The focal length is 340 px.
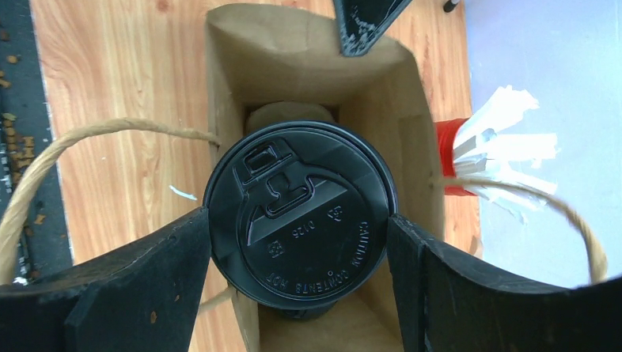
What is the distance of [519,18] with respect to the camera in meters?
0.612

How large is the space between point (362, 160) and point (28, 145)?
1.114 feet

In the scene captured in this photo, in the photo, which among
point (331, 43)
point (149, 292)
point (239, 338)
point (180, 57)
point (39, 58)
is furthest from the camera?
point (239, 338)

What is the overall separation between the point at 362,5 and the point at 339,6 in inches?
0.45

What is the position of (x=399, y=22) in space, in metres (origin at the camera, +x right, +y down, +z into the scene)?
(0.152, -0.264, 0.580)

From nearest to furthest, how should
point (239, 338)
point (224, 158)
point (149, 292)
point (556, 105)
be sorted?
point (149, 292) < point (224, 158) < point (239, 338) < point (556, 105)

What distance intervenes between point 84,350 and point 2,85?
36.1cm

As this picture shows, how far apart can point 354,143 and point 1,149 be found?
331 millimetres

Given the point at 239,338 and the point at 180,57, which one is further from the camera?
the point at 239,338

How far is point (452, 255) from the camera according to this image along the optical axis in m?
0.093

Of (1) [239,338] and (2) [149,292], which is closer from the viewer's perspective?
(2) [149,292]

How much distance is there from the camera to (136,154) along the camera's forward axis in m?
0.357

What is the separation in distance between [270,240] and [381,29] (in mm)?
113

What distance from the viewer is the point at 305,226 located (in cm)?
14.3

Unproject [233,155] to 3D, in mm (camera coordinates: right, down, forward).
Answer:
(-32, -8, 140)

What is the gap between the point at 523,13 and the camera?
60.6 centimetres

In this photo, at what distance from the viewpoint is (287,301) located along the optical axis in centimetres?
14.7

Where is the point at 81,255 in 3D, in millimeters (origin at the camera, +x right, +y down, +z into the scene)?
(-224, 78, 330)

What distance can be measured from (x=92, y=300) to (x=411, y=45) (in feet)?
2.065

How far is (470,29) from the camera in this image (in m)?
0.689

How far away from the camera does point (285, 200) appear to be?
142mm

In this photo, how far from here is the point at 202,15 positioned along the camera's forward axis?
395 mm

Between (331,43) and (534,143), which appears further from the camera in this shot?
(534,143)
